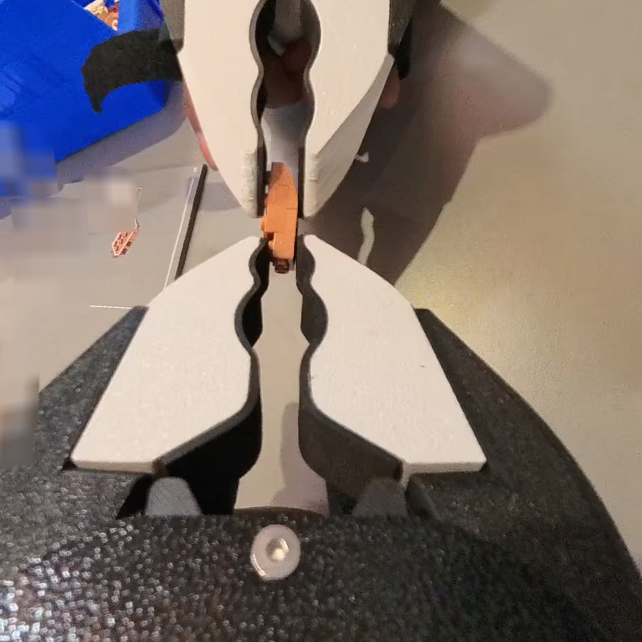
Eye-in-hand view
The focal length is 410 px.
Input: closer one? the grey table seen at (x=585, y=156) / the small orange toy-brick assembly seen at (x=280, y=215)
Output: small orange toy-brick assembly
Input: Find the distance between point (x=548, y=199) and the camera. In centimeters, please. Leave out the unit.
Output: 16.7
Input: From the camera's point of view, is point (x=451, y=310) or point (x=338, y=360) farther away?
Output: point (x=451, y=310)
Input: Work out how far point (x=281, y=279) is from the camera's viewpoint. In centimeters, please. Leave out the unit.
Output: 19.7
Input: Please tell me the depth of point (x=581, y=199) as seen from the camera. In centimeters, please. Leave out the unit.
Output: 16.4
